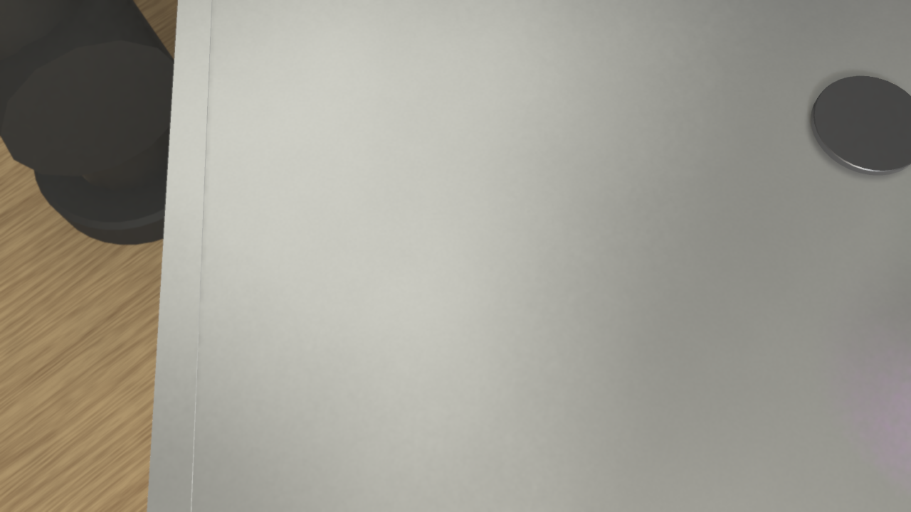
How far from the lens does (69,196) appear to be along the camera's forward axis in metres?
0.59

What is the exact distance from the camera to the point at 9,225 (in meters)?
0.62

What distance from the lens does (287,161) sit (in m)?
0.18

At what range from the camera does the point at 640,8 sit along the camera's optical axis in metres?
0.20

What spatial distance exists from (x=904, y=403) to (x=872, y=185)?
0.05m

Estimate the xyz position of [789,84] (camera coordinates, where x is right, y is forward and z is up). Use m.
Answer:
(0.077, 0.190, 0.040)

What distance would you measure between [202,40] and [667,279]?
0.401 ft

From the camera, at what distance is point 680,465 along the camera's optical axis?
0.516ft

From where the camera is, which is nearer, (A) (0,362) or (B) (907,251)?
(B) (907,251)

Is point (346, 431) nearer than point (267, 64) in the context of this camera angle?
Yes

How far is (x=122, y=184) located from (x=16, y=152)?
11.4cm

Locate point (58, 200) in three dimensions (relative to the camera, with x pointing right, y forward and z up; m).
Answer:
(-0.284, 0.588, 0.039)

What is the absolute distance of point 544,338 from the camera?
0.17 metres

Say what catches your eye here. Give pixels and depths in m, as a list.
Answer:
- coin [864, 124]: 0.184 m

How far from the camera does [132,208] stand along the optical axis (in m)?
0.58

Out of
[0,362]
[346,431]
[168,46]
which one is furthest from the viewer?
[168,46]

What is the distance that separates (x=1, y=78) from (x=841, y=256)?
0.43 meters

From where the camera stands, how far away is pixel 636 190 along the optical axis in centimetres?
18.0
